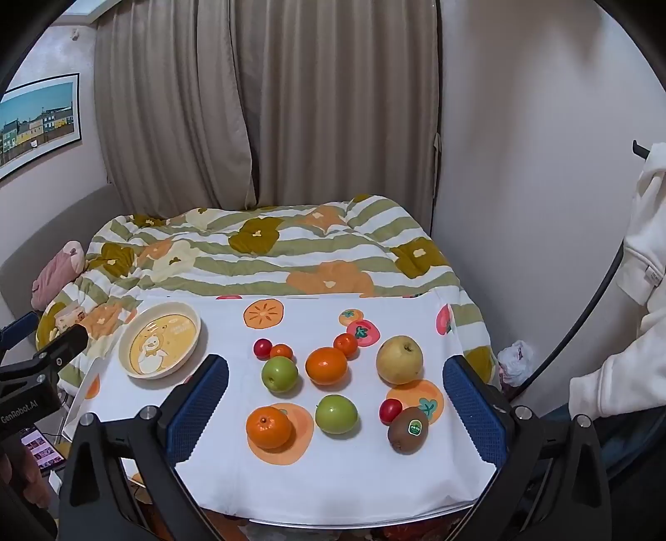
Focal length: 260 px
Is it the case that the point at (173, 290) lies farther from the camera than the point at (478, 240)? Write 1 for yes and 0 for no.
0
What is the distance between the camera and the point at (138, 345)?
roughly 39.7cm
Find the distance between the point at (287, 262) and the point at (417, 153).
roughly 99.1cm
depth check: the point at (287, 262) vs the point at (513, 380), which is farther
the point at (287, 262)
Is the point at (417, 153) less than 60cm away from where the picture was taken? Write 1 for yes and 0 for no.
0
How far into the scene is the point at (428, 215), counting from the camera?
roughly 143.4cm
